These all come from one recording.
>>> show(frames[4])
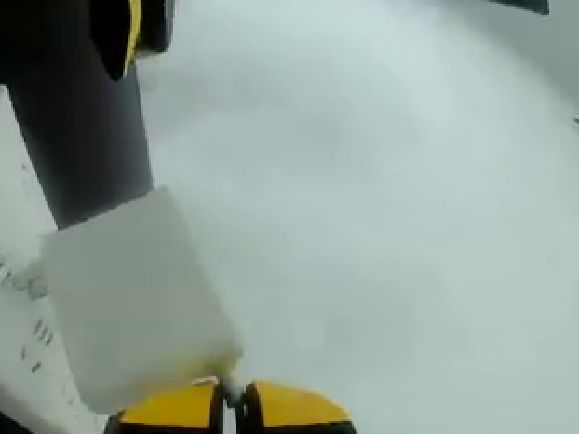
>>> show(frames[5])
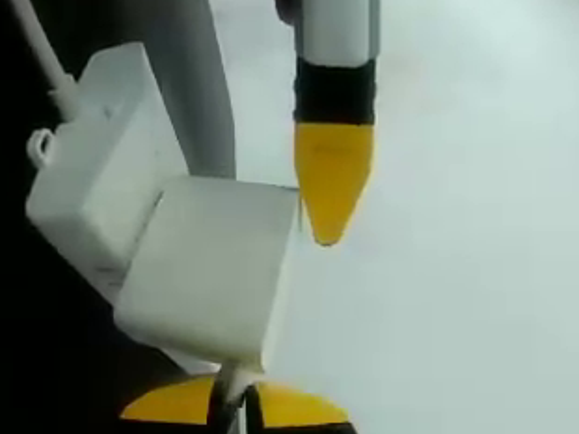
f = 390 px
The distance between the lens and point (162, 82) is 0.3 m.
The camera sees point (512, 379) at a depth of 0.5 m.
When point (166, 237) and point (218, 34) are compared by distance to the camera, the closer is point (166, 237).
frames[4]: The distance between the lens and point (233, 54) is 1.3 m.
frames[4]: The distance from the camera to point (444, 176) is 0.9 m.
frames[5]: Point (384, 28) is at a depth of 1.0 m.
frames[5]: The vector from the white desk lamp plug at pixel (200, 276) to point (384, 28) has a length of 1.1 m.
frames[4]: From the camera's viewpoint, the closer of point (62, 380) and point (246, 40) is point (62, 380).
